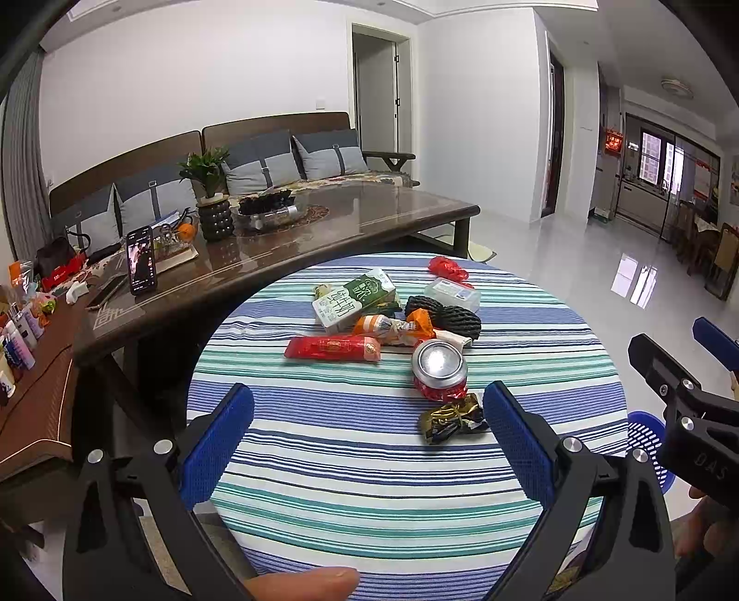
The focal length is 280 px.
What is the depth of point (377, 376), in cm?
35.8
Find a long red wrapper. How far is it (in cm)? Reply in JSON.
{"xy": [334, 348], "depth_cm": 37.0}
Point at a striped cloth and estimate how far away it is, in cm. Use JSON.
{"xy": [351, 463], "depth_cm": 25.6}
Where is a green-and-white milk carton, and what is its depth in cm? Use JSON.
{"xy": [354, 299], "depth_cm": 41.1}
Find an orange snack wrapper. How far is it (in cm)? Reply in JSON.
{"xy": [393, 325], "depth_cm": 38.2}
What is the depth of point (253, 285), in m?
0.55
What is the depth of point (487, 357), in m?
0.38
